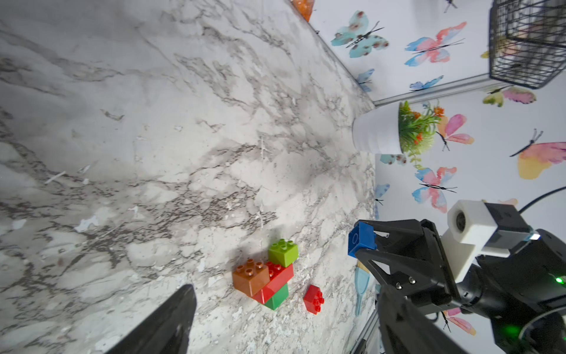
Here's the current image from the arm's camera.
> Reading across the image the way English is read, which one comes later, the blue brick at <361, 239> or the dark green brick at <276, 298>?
the blue brick
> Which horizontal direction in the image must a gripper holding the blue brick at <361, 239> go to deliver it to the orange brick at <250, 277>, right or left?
left
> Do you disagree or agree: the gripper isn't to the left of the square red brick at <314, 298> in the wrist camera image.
disagree
